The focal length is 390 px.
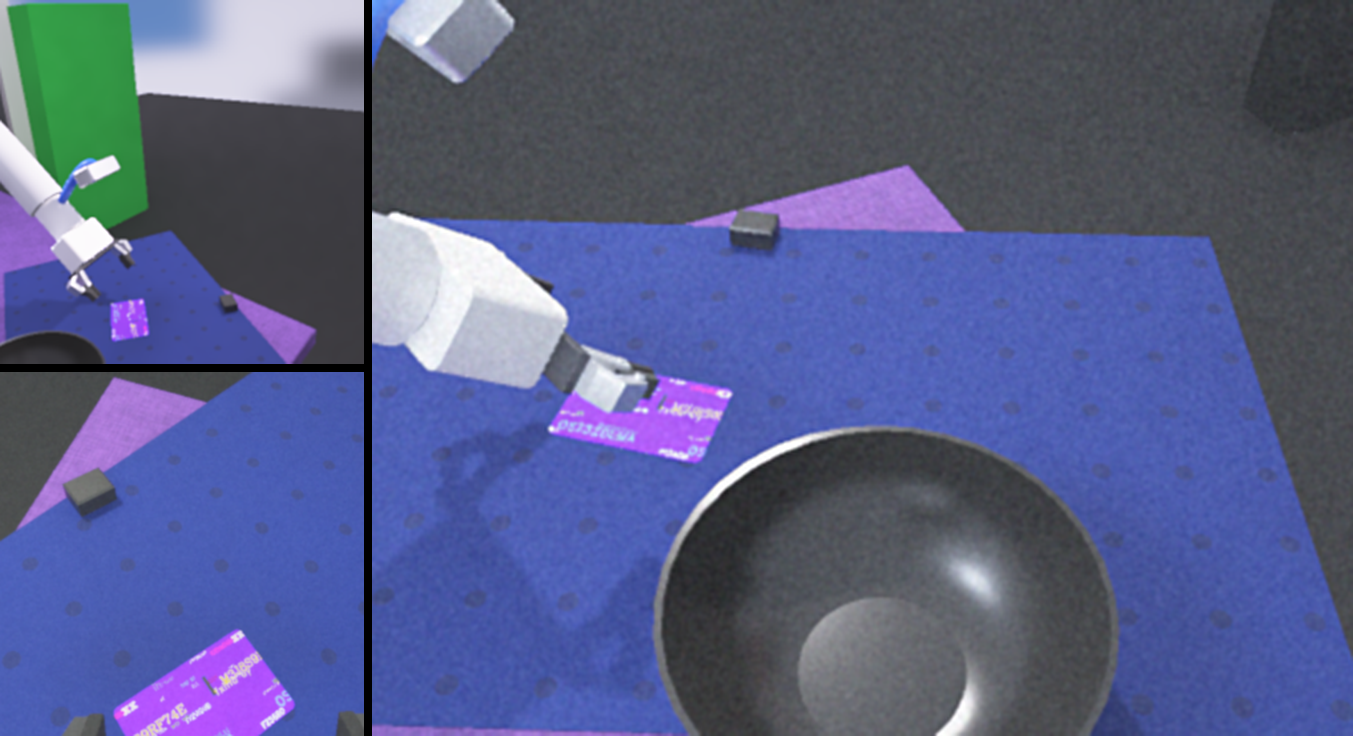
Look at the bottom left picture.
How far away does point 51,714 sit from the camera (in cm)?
20.5

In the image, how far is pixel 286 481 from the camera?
295 mm

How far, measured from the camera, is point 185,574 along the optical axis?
25.1cm

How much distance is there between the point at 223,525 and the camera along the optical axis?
27.1cm

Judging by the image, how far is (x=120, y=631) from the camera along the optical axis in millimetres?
230

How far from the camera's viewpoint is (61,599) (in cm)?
23.8

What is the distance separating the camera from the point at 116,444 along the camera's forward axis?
306 millimetres

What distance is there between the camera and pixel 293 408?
0.336m
